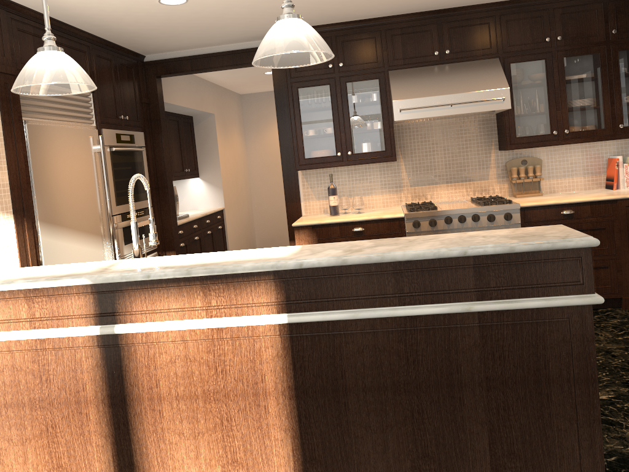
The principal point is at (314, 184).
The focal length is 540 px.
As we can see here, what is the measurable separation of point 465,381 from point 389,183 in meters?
3.34

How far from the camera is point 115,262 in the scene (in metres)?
2.18

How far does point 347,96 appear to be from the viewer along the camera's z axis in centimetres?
478

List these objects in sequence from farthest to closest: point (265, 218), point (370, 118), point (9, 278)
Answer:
point (265, 218) → point (370, 118) → point (9, 278)

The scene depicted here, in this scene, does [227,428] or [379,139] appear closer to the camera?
[227,428]

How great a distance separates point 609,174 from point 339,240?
244 cm

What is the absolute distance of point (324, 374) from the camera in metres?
1.86

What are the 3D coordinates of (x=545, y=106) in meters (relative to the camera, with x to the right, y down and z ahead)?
(1.96, -0.67, 4.59)

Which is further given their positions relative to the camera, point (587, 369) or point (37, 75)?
point (37, 75)

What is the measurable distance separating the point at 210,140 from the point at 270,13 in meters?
3.33

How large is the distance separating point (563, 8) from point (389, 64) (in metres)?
1.50

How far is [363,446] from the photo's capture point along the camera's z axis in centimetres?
186

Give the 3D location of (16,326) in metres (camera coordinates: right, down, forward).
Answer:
(-1.09, 0.52, 1.98)

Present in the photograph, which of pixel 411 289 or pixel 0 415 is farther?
pixel 0 415

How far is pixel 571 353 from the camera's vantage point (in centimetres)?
175

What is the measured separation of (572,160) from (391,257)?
12.3 feet

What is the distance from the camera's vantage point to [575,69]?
179 inches

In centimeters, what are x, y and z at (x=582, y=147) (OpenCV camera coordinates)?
(239, -34, 484)

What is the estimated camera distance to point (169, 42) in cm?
485

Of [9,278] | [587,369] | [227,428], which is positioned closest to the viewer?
[587,369]

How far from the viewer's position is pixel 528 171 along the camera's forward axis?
4802 millimetres

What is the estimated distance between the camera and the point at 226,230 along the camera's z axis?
7344mm

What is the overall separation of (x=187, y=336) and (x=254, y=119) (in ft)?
23.2
